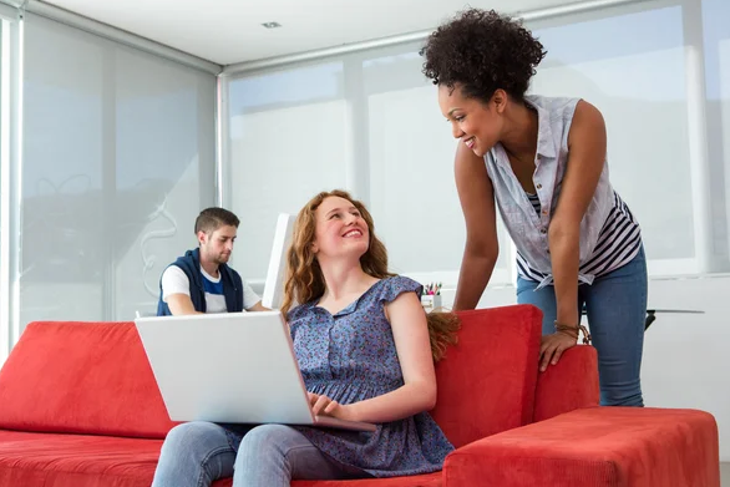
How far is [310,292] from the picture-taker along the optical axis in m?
2.28

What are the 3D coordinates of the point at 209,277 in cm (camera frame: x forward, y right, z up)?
(393, -69, -15)

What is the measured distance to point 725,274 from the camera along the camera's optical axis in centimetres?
466

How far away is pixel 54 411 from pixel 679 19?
4.03 meters

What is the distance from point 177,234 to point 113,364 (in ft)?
11.5

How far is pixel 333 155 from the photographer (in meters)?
6.12

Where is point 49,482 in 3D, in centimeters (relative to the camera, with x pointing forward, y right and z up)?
(203, -73, -55)

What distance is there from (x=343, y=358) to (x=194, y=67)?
4767 millimetres

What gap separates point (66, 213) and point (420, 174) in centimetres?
221

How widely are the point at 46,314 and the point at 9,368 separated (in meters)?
2.31

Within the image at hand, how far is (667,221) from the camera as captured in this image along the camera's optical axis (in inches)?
194

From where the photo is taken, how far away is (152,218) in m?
5.89

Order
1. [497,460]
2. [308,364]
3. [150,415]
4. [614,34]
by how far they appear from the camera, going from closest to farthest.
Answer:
[497,460] < [308,364] < [150,415] < [614,34]

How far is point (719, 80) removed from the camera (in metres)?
4.86

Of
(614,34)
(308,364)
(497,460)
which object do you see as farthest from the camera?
(614,34)

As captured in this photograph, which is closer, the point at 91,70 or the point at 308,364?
the point at 308,364

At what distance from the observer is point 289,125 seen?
249 inches

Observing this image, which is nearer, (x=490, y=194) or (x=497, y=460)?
(x=497, y=460)

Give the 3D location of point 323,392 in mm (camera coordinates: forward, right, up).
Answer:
(2009, -95, -341)

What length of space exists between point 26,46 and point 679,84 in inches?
146

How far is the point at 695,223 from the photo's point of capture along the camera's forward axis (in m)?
4.86

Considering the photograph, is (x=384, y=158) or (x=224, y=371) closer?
(x=224, y=371)

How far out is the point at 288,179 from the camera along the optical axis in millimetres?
6266
